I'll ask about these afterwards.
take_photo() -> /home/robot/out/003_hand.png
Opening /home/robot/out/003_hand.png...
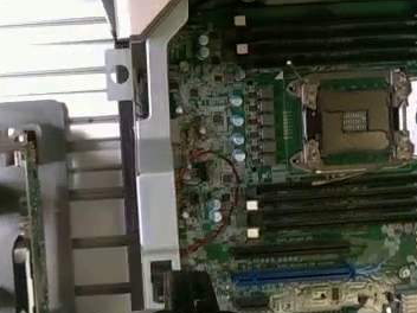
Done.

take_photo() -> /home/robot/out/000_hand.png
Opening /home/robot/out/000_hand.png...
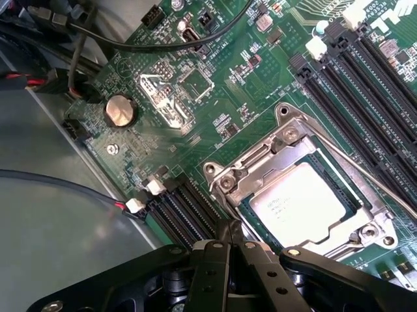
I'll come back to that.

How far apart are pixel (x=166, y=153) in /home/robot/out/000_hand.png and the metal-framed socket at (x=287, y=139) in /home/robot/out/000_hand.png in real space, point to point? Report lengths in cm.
7.6 centimeters.
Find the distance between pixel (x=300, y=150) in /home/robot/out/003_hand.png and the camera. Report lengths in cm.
37.0 centimeters.
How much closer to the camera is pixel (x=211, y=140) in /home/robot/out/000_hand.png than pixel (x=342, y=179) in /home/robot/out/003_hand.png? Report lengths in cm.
21.6 centimeters.
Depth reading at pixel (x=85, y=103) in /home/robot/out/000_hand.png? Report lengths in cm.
17.7 centimeters.
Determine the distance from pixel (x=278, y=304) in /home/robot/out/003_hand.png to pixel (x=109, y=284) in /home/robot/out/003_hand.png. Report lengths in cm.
13.4 centimeters.
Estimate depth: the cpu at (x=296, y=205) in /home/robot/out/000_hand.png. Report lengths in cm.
14.5 centimeters.
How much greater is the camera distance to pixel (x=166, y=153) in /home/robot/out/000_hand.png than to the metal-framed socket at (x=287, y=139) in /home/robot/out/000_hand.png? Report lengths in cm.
2.6 centimeters.
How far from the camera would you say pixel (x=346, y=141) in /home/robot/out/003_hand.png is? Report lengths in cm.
37.1 centimeters.
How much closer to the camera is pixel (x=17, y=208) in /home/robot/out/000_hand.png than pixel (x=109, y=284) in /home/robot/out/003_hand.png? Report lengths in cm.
25.3 centimeters.
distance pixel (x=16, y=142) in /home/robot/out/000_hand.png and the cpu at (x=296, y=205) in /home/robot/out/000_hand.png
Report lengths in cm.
16.1 centimeters.
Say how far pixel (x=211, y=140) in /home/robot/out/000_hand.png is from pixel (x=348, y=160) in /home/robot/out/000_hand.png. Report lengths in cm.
7.6 centimeters.
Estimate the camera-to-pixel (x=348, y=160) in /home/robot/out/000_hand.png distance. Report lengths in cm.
12.2 centimeters.
